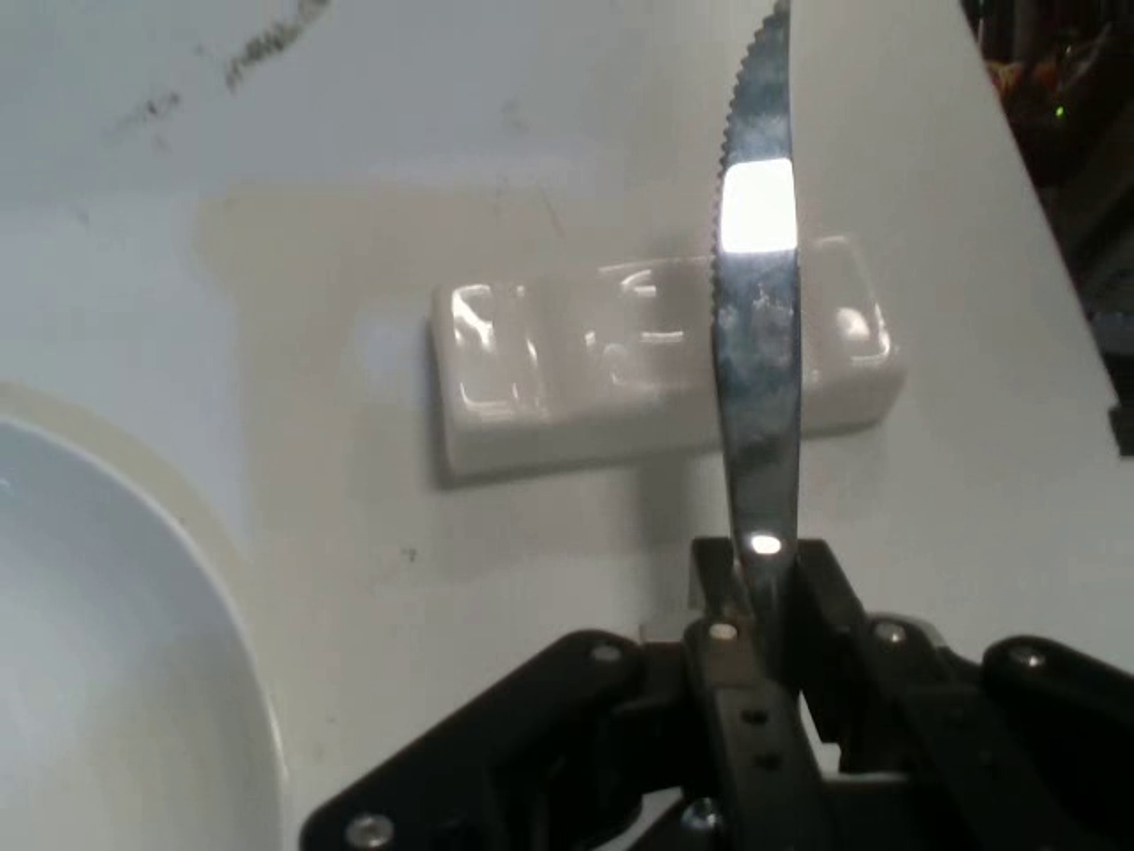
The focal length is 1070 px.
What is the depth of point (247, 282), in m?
0.245
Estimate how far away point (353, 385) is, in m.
0.237
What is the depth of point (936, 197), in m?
0.264
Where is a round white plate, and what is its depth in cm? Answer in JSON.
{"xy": [139, 743], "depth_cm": 19.7}
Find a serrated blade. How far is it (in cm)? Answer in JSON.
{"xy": [753, 265], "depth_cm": 18.2}
